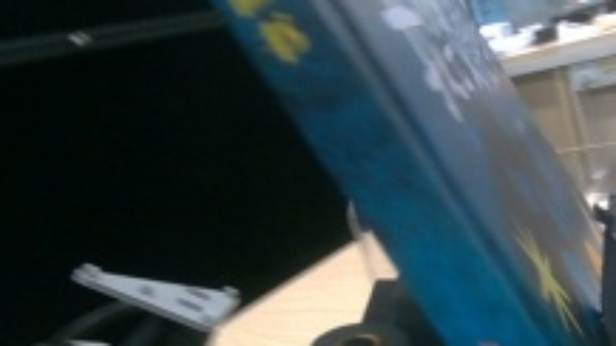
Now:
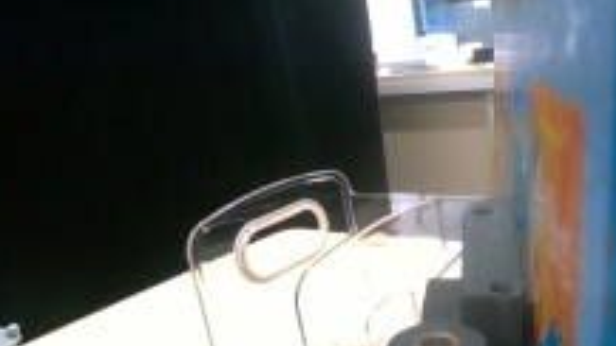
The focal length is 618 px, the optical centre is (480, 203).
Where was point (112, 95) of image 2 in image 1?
[215, 124]
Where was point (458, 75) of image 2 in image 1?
[524, 57]
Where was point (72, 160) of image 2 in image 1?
[191, 187]
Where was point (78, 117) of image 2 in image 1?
[190, 149]
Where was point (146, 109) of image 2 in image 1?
[245, 133]
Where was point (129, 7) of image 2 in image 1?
[218, 42]
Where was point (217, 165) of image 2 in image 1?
[313, 177]
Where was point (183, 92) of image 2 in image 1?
[274, 113]
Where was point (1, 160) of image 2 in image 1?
[134, 195]
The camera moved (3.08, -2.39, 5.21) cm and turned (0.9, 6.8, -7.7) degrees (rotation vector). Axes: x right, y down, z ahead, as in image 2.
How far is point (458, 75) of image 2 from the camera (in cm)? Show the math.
Match in image 1: (524, 57)
Lens distortion: small
Without the rotation = (524, 57) rotated by (-0.9, -6.8, 7.7) degrees = (469, 70)
Shift in x = 469 − 458 = 11 px
Pixels from centre = 469 − 480 = -11 px
Depth = (focal length × move right − pixels from centre × move ahead) / shift = (618 × 3.08 − (-11) × 5.21) / 11 = (1903.44 − (-57.31)) / 11 = 1960.75 / 11 = 178.2 cm
